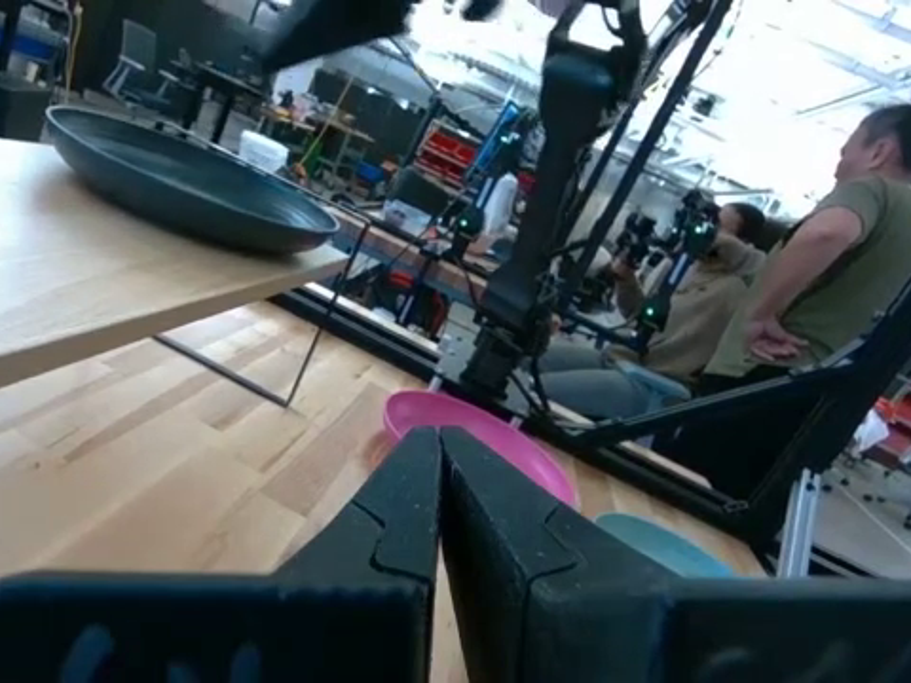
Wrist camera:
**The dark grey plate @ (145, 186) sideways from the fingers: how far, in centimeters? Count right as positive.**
-13.9

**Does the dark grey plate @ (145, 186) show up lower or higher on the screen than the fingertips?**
higher

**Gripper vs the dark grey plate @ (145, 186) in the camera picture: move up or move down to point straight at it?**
up

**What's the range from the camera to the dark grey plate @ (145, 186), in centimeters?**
32.4

